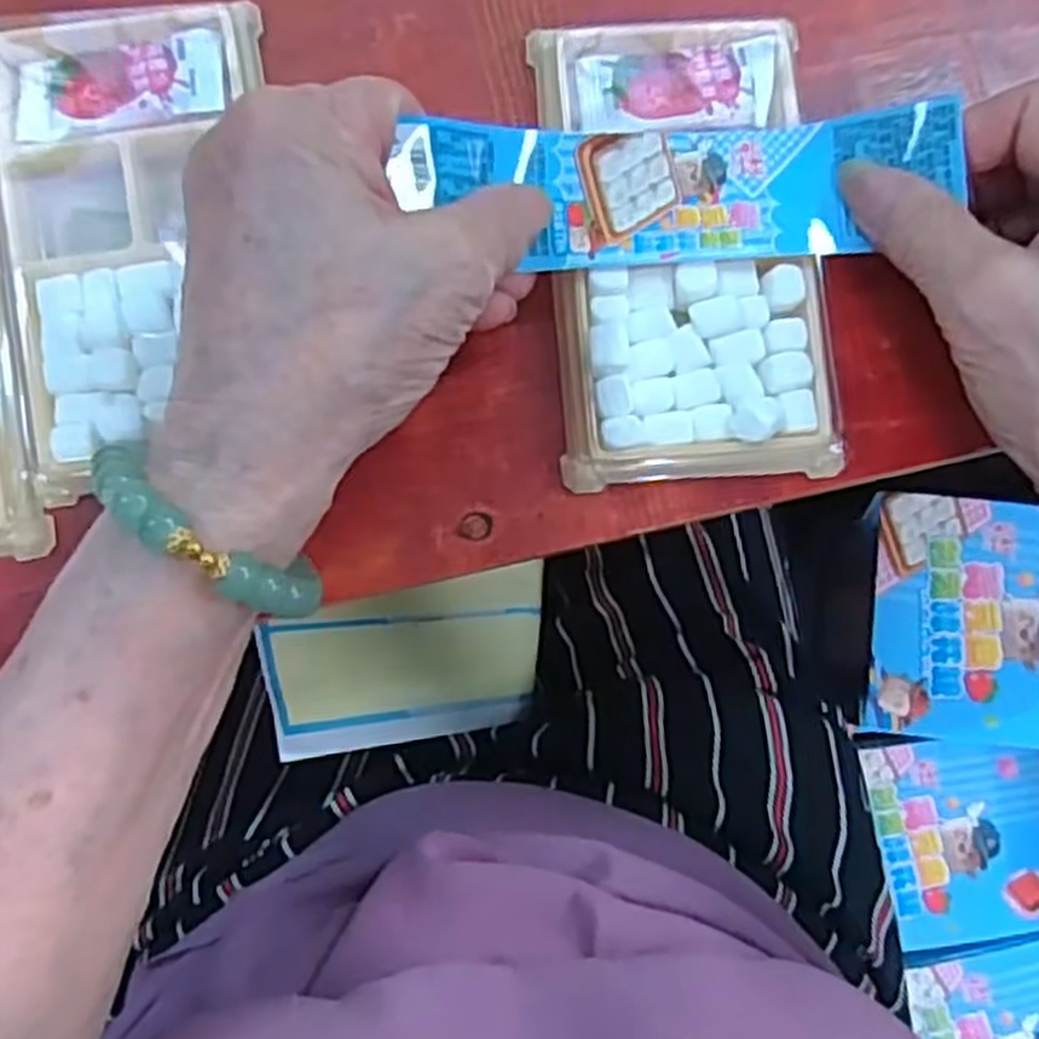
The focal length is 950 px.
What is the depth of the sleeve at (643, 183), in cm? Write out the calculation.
Edge pixels: (395, 198), (966, 176)
Physical span ≈ 15.3 cm
Apparent span = √((966 − 395)² + (198 − 176)²) = 571 px
Distance = focal length × physical span / apparent span = 950 × 15.3 / 571 = 25.5 cm
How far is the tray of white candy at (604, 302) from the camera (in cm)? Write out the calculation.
Edge pixels: (666, 23), (702, 479)
Physical span ≈ 13.2 cm
Apparent span = √((702 − 666)² + (479 − 23)²) = 457 px
Distance = focal length × physical span / apparent span = 950 × 13.2 / 457 = 27.4 cm
